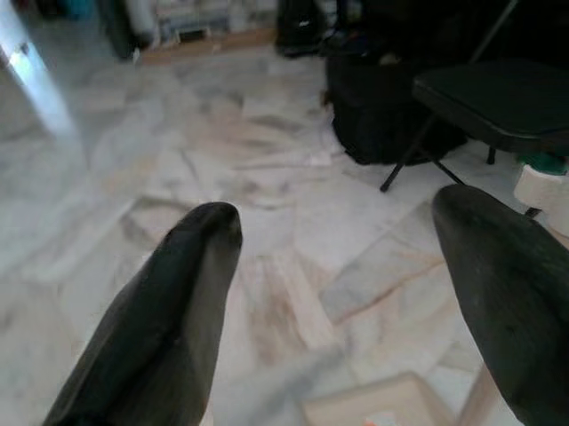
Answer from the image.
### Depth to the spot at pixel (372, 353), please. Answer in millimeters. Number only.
777

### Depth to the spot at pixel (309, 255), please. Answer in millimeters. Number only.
995

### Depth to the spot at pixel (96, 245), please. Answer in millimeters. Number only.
1090

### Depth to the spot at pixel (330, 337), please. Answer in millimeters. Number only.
813

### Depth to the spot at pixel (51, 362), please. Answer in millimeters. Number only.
819

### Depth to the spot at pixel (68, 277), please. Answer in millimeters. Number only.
1001

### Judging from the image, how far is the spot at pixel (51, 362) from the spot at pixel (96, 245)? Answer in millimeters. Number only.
365

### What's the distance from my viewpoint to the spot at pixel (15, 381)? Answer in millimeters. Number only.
795

